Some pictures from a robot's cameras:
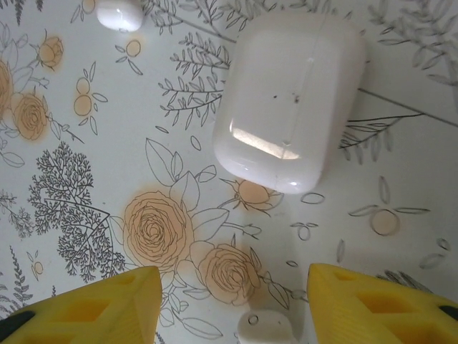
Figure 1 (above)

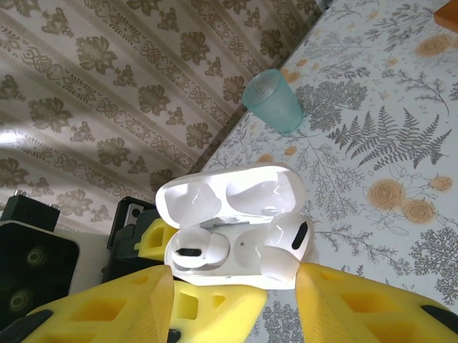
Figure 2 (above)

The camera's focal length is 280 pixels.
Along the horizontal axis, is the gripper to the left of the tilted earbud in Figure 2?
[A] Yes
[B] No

A

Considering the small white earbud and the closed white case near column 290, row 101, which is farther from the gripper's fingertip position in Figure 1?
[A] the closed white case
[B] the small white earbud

A

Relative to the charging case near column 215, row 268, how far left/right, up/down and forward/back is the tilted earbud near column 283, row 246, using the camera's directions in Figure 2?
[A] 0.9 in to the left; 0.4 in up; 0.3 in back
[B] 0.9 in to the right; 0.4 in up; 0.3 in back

B

